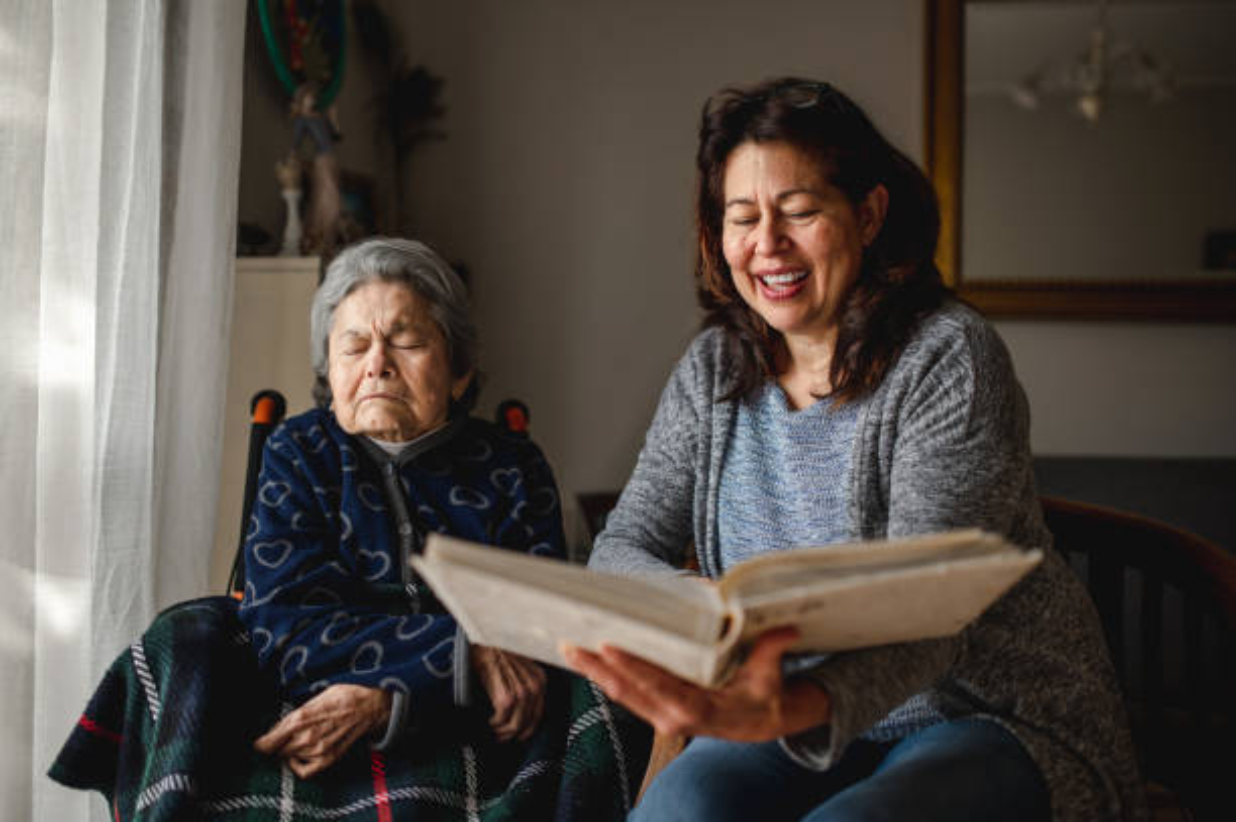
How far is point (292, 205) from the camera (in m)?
2.252
